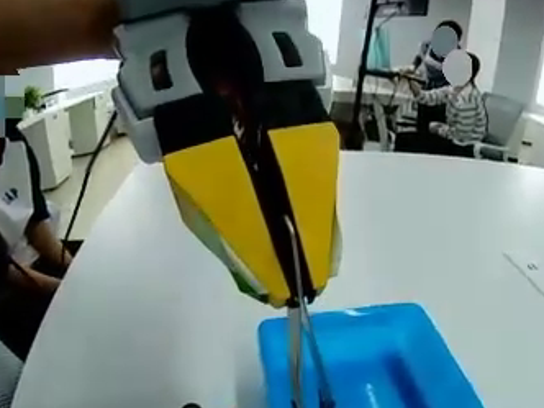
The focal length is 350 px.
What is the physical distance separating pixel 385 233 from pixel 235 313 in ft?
0.763

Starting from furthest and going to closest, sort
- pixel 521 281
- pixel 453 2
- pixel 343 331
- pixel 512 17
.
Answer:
pixel 453 2
pixel 512 17
pixel 521 281
pixel 343 331

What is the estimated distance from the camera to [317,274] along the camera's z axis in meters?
0.083

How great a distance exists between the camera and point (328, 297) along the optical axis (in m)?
0.324

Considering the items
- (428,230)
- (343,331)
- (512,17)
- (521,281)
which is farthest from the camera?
(512,17)

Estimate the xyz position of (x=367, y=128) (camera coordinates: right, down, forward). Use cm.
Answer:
(65.9, -56.1, 239.6)

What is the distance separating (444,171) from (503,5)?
3883mm

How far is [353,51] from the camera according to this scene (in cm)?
396.4

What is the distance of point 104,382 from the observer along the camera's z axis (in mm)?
235

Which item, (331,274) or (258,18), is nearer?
(331,274)

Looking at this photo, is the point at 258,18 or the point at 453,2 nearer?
the point at 258,18

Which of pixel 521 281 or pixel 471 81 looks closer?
pixel 521 281

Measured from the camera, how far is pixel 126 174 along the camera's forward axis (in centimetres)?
298.6

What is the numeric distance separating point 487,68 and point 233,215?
439.8 cm

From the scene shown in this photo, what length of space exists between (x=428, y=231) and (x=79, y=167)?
12.533ft

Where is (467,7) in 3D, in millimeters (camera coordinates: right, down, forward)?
(2358, -2862, 3619)

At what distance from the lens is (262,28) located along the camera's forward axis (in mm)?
128

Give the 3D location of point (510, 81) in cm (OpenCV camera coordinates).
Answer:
(270.1, -168.4, 330.1)

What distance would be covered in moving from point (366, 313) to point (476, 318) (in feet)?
0.478

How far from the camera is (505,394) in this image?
19.8 cm

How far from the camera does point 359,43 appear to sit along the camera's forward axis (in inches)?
154.63

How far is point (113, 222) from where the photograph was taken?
49.2cm

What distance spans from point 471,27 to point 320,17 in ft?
6.141
